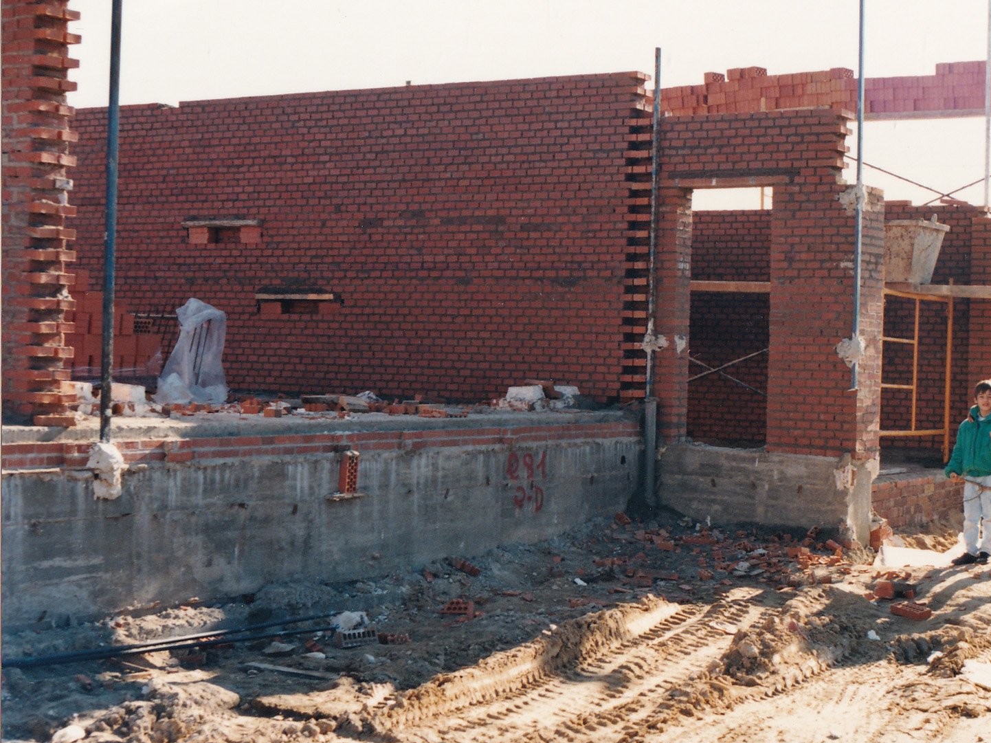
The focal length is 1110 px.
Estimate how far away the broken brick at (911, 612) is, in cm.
732.2
